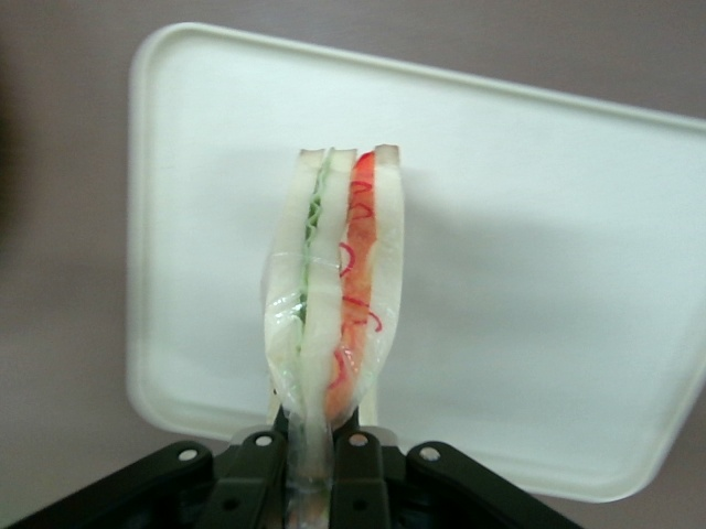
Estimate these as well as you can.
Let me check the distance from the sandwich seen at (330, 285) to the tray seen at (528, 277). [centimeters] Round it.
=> 18 cm
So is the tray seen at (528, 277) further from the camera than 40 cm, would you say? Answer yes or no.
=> no
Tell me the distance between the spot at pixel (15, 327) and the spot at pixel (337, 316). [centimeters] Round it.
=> 29 cm
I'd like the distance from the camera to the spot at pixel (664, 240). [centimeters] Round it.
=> 26 cm
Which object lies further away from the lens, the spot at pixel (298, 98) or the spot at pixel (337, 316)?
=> the spot at pixel (298, 98)
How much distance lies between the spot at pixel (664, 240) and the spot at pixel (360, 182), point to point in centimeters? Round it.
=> 22 cm
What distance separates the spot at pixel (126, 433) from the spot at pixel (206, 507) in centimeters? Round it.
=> 29 cm
